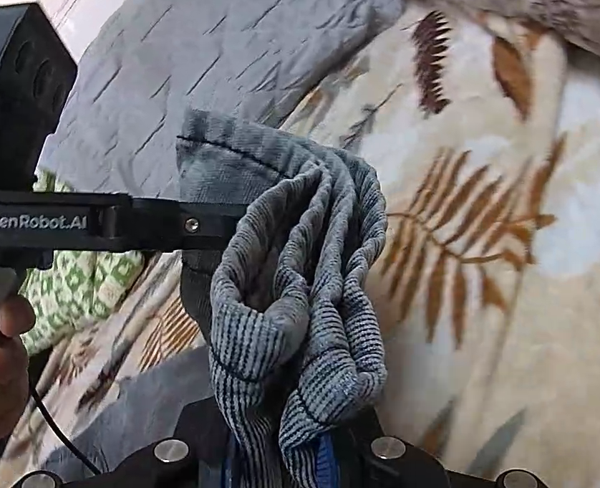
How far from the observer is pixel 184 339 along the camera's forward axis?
45.5 centimetres

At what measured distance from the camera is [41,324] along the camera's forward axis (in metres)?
0.778

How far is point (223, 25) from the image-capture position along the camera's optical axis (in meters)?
0.604

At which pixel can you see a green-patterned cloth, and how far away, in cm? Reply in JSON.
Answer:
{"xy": [72, 289], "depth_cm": 72.4}

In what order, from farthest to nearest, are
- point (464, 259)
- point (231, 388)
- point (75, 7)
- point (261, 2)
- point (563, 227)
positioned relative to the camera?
point (75, 7) → point (261, 2) → point (464, 259) → point (563, 227) → point (231, 388)

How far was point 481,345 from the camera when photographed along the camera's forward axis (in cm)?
19.1

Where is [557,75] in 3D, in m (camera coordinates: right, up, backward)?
(0.160, 0.103, -0.225)

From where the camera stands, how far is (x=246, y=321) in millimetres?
93

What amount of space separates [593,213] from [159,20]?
66.7 centimetres

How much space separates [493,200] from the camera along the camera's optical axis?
23.8cm

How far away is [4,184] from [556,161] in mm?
272

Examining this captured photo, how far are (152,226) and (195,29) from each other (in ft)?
1.924

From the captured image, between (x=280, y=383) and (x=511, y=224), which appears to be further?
(x=511, y=224)

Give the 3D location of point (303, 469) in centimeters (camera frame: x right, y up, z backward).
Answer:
(0.1, -5.3, -9.4)

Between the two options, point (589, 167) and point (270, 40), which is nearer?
point (589, 167)

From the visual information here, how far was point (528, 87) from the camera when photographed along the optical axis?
0.845 feet

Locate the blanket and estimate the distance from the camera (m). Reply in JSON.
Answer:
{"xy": [588, 297], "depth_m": 0.163}

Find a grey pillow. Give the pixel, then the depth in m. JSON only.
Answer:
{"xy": [223, 31], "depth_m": 0.606}

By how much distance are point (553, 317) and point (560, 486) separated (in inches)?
2.90

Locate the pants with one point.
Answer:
(308, 275)

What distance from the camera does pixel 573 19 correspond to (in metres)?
0.205
